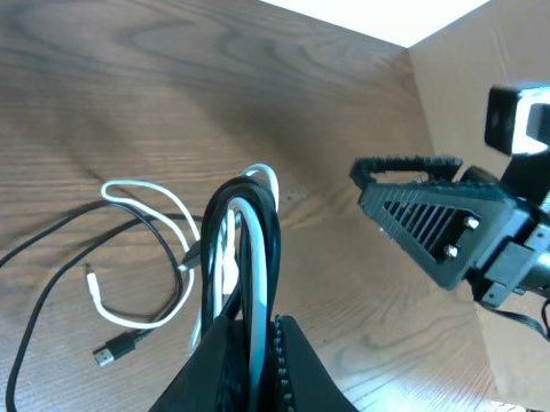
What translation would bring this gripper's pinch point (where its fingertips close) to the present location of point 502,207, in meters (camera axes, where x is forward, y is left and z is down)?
(0.107, -0.126, -0.033)

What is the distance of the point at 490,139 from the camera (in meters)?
0.25

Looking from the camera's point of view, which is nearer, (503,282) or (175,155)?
(503,282)

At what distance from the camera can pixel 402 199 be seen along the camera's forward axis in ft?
0.72

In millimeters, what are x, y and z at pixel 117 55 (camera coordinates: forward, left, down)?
(391, 170, -162)

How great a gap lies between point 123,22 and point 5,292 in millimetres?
302

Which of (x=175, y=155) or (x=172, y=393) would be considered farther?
(x=175, y=155)

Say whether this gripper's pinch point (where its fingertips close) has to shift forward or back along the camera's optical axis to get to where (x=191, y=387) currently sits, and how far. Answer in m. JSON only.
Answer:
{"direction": "back", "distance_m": 0.034}

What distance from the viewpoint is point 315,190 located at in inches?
22.05

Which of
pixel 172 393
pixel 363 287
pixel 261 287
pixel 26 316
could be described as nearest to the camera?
pixel 172 393

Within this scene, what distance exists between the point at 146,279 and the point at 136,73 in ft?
0.74

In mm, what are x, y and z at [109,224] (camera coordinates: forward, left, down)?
(350, 160, 18)

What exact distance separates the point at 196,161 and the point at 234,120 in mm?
87

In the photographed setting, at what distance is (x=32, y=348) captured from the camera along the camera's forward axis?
0.29m

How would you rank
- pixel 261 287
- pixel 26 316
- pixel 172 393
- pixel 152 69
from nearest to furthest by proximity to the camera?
pixel 172 393
pixel 261 287
pixel 26 316
pixel 152 69

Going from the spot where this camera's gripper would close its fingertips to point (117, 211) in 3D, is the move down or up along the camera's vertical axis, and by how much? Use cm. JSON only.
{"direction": "up", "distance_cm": 2.9}

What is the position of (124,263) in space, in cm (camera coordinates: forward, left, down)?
(35.2, 14.6, 5.6)

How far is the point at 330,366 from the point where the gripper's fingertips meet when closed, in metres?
0.46

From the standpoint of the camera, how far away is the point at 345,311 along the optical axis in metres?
0.55

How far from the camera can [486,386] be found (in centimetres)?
80.0

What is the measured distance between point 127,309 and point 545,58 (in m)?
0.82

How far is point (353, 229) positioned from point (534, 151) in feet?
1.28

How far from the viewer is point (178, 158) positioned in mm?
415

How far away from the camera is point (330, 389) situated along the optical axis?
0.06 m

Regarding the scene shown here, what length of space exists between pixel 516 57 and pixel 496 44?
49 mm

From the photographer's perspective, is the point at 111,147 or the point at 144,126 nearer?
the point at 111,147

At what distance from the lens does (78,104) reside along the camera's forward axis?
353 millimetres
